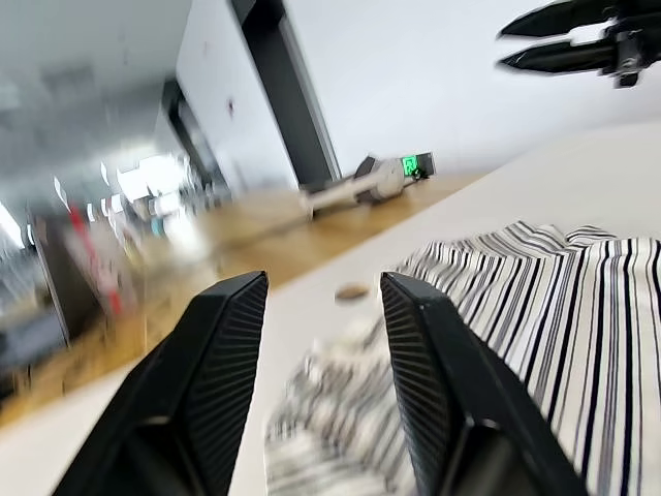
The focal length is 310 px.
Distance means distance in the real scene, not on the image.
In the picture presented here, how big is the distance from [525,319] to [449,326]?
254 millimetres

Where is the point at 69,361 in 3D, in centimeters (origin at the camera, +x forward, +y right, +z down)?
(51.0, -43.5, 15.6)

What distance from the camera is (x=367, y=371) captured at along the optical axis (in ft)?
0.939

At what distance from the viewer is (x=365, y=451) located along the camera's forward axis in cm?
22.0

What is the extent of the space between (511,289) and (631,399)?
5.44 inches

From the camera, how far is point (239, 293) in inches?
3.03

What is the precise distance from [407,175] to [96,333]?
0.773 m

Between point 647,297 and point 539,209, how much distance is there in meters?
0.260

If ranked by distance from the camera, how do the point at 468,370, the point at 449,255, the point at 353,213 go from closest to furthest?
1. the point at 468,370
2. the point at 449,255
3. the point at 353,213

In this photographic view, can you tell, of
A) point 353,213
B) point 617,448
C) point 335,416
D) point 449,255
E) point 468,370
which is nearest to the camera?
point 468,370

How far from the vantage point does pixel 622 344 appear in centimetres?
22.4

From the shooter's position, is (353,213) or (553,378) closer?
(553,378)

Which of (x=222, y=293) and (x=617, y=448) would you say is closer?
(x=222, y=293)

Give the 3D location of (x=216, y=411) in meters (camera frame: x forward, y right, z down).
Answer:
(0.062, -0.024, 0.029)

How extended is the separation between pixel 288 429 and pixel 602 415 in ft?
0.703

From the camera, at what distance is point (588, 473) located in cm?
16.5

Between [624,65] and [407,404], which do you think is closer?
[407,404]

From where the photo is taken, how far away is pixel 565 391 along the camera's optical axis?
0.209 meters

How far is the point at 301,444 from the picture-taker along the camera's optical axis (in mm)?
238

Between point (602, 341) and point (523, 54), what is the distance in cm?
23.6

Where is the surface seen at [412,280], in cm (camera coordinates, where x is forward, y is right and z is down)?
(8.6, 2.1, 0.4)

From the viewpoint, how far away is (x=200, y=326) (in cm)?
6.5

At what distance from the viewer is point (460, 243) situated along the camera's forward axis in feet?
1.485
